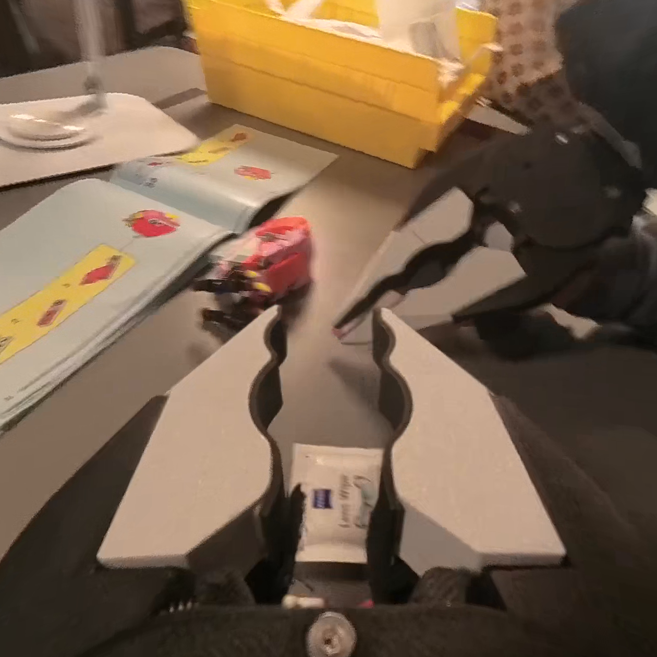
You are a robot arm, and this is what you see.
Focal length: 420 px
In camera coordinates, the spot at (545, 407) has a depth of 0.240 m.
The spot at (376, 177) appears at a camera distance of 0.434 m.
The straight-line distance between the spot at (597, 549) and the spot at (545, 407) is 0.199 m.
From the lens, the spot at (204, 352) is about 0.242 m away.
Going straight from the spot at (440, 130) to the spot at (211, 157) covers 0.225 m.
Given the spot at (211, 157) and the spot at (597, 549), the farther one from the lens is the spot at (211, 157).
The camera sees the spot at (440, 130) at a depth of 0.424 m.
